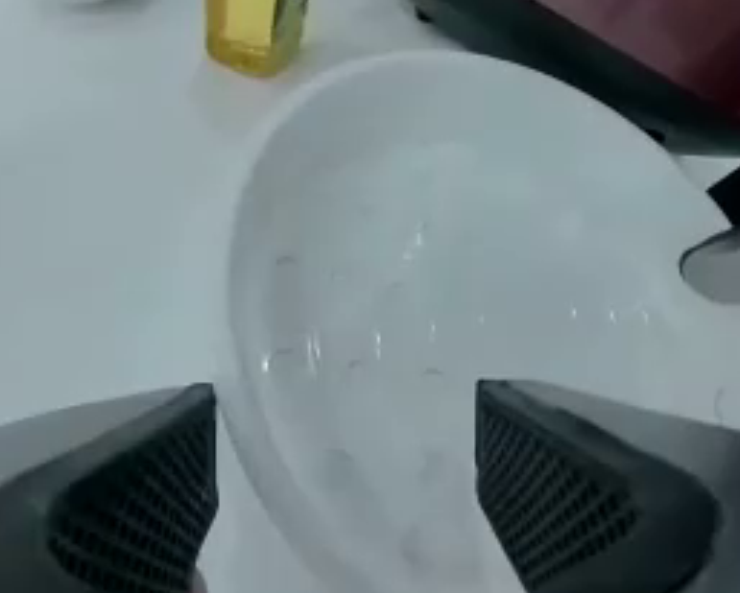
Input: The surface at (496, 329) — depth?
Output: 170 millimeters
Input: I'd like the distance from the camera to the tray at (490, 306).
Output: 174 millimeters
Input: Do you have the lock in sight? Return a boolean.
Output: False
